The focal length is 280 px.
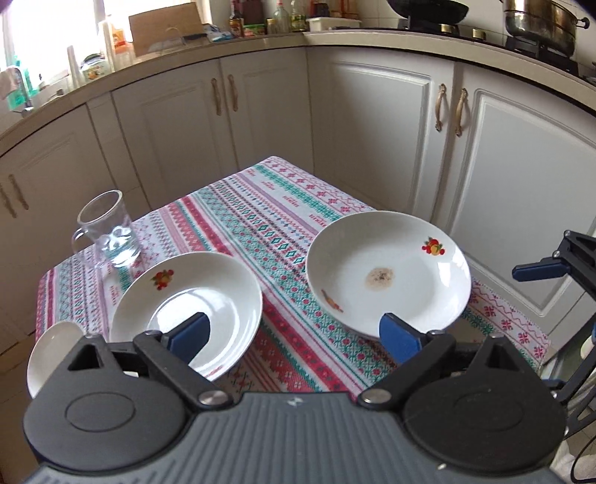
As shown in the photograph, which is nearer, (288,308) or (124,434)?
(124,434)

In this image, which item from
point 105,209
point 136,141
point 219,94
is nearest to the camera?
point 105,209

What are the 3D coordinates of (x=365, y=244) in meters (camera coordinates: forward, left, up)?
(0.340, -0.089, 0.008)

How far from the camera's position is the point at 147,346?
0.085 metres

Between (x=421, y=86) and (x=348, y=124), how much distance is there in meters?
0.378

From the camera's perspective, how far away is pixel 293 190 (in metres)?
0.472

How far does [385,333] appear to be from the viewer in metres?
0.133

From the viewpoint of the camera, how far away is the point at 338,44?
72.9cm

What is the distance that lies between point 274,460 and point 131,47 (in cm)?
145.6

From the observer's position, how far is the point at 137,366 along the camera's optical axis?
8.4 cm

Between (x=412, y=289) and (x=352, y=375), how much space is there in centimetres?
12.1

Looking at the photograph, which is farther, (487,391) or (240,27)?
(240,27)

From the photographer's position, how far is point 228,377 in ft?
0.809

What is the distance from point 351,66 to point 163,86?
638mm

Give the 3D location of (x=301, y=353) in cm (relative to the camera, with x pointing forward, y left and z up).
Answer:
(26.0, -0.7, -10.1)

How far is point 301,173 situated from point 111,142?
26.36 inches

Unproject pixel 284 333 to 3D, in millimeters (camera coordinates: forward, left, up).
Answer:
(278, 11, -85)

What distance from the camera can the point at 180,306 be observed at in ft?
1.029

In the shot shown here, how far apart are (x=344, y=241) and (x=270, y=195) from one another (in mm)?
188

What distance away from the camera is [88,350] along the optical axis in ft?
0.243

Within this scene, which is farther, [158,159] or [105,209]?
[158,159]

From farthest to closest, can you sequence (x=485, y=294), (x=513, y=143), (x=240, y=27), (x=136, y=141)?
(x=240, y=27)
(x=136, y=141)
(x=513, y=143)
(x=485, y=294)

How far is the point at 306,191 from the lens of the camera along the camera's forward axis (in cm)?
46.4
